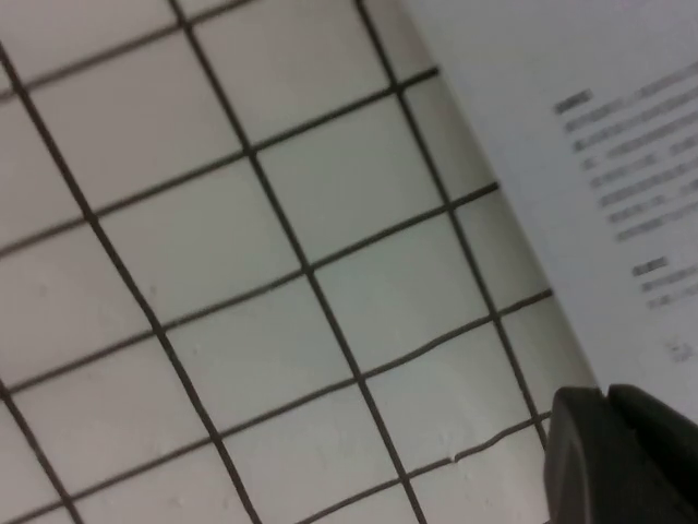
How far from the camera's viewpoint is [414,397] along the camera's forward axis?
9.57 inches

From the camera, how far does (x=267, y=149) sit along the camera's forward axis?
0.222 metres

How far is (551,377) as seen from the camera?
0.249 meters

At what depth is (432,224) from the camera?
0.763ft

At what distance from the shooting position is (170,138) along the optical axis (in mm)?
217

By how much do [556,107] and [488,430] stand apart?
12.1 centimetres

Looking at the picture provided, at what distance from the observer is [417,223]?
232 mm

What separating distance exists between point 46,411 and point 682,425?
0.199m

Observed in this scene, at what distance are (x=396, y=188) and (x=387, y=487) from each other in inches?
4.42

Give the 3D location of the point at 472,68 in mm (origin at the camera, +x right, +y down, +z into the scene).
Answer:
(44, -69, 227)

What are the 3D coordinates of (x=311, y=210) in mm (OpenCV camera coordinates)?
(-12, -21, 226)

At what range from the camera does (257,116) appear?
220mm

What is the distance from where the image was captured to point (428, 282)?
0.774 feet

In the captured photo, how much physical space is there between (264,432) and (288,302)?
0.048m

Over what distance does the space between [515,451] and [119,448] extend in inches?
5.72

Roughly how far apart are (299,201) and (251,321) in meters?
0.045

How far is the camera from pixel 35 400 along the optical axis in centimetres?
22.4

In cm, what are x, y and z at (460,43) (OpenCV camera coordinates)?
(3.9, -7.7, 22.5)
